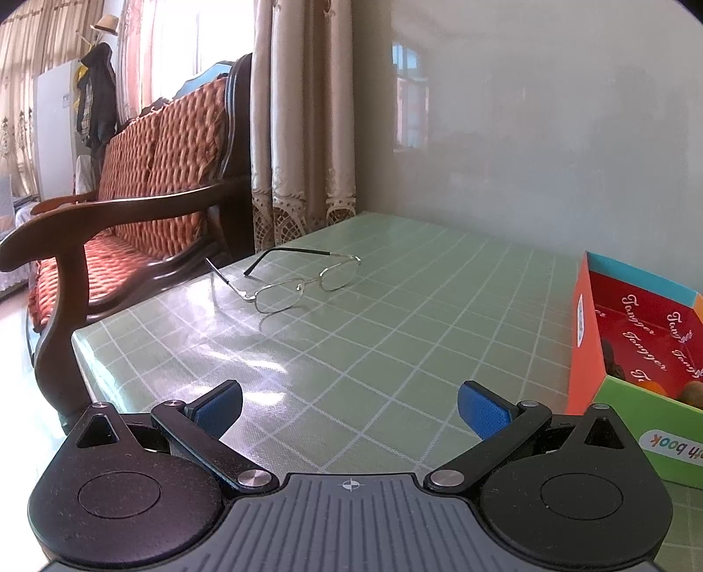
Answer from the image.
(1) The spot at pixel <199, 382> is how far from the camera?
Options: 0.035 m | 0.064 m | 0.115 m | 0.207 m
Solution: 0.207 m
(2) i need the depth for the spot at pixel <303, 352>
Options: 0.064 m | 0.124 m | 0.241 m | 0.469 m
Solution: 0.241 m
(3) Does the spot at pixel <319, 250> or the spot at pixel <291, 295> sit farther from the camera?
Options: the spot at pixel <319, 250> | the spot at pixel <291, 295>
Solution: the spot at pixel <319, 250>
(4) the depth at the spot at pixel <126, 426>?
Options: 0.009 m | 0.072 m | 0.018 m | 0.036 m
Solution: 0.072 m
(5) camera to the spot at pixel <569, 240> distance pls
Options: 0.209 m | 0.454 m
Solution: 0.454 m
